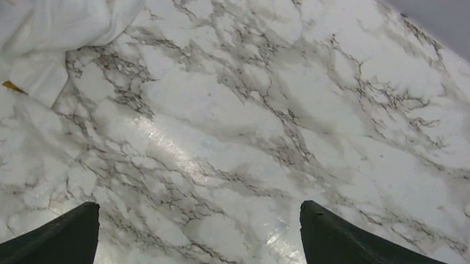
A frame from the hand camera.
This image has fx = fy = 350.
1. How far forward, along the gripper's axis, is the cloth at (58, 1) from the tips of the jaws in millimeters?
That'd be 352 mm.
2. sideways move needed to align with the cloth in millimeters?
Looks like 182 mm left.
